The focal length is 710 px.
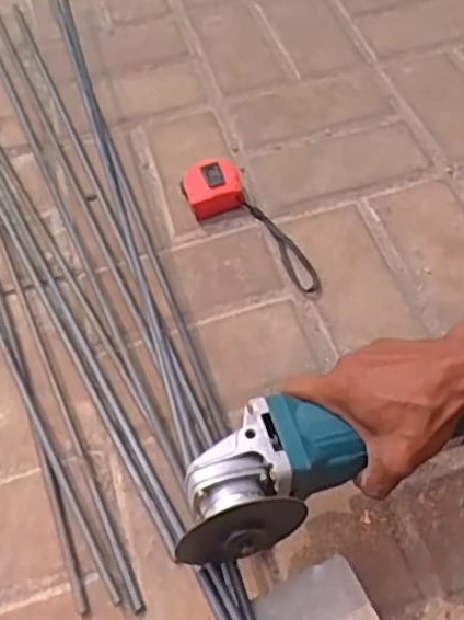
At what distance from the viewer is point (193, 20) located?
101.5cm

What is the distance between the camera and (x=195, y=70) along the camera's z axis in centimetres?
93.0

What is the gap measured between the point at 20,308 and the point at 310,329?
0.293 meters

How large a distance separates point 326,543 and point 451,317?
0.821ft

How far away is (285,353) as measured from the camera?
65.5 cm

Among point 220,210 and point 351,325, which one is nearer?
point 351,325

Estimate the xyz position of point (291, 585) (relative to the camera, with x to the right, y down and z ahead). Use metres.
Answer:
(0.040, 0.184, 0.475)

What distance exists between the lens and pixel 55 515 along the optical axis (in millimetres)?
586

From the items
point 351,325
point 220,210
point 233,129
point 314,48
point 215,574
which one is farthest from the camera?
point 314,48

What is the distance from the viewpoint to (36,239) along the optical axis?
0.776 meters

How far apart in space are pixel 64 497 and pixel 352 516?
0.238 metres

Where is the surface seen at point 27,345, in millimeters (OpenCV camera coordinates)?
(-197, 34, 691)

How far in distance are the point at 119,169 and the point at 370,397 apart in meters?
0.482

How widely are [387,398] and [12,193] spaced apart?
544 mm

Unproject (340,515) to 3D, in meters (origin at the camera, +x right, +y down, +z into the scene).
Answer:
(0.086, 0.162, 0.557)

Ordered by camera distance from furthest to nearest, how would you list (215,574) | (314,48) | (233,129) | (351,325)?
(314,48) → (233,129) → (351,325) → (215,574)

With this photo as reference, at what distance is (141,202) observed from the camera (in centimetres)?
80.0

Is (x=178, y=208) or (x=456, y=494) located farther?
(x=178, y=208)

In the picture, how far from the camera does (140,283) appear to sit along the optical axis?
0.720m

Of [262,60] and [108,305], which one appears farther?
[262,60]

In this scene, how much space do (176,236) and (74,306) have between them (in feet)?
0.432

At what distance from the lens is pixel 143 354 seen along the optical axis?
66.7 centimetres

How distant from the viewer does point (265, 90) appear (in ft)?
2.907
